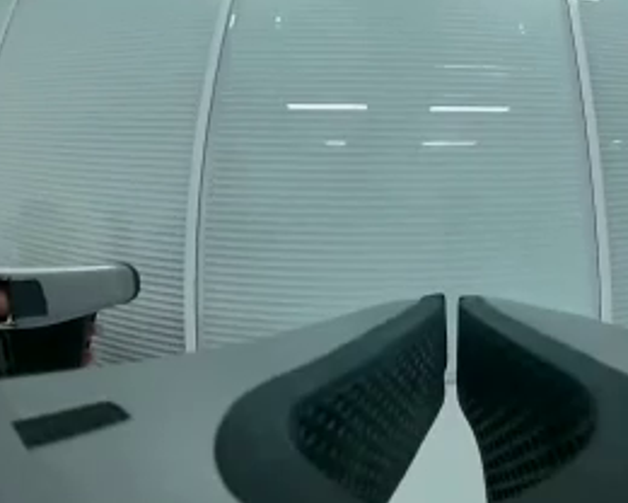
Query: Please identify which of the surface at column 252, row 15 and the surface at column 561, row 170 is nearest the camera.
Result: the surface at column 561, row 170
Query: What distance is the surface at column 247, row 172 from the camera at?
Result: 107.0 cm
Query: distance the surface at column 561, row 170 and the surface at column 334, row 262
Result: 69.5 cm
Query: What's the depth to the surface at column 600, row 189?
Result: 83.5 cm
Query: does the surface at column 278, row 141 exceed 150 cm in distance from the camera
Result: no
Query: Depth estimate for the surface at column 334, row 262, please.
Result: 103.2 cm
